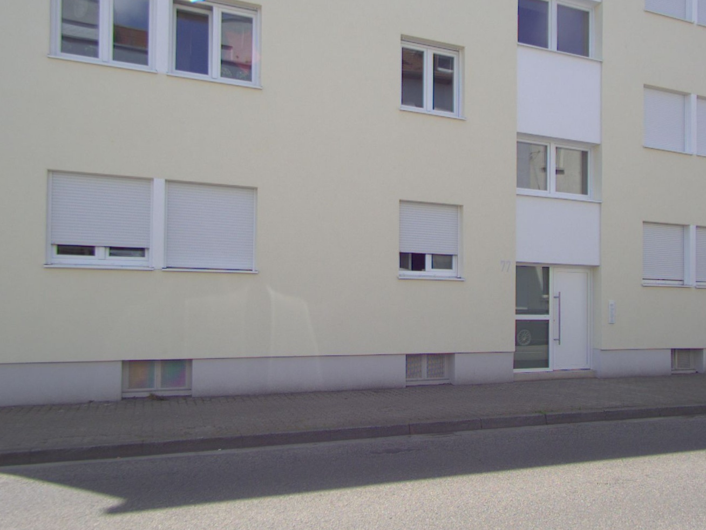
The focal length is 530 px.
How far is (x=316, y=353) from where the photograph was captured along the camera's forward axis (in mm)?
8534

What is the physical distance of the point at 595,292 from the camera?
35.0 ft

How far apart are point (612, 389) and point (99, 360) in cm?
751

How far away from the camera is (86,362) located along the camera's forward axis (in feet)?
24.1

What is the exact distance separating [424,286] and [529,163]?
5347 mm

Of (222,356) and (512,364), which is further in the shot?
(512,364)

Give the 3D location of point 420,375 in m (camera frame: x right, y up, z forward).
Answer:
(1.14, -1.79, 8.91)

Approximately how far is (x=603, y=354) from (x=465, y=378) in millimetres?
3782

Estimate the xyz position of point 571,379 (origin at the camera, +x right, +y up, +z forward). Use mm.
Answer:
(3602, -1808, 8677)

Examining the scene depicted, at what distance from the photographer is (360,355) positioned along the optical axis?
8.77 meters

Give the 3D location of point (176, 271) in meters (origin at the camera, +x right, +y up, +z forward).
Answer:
(-2.59, -0.09, 7.82)

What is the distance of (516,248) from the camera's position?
10.1m

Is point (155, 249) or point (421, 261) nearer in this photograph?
point (155, 249)

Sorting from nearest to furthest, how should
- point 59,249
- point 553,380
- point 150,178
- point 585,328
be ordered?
1. point 59,249
2. point 150,178
3. point 553,380
4. point 585,328

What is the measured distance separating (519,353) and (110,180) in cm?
765

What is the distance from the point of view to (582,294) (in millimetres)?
10788

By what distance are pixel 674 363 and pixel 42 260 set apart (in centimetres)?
1196

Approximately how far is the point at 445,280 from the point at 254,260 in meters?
3.36

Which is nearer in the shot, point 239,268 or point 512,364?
point 239,268

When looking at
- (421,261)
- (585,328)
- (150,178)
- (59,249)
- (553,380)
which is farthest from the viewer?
(585,328)

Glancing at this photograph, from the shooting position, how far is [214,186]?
8.15 meters

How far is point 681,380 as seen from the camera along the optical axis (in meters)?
8.97

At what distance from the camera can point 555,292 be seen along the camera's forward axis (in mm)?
10496
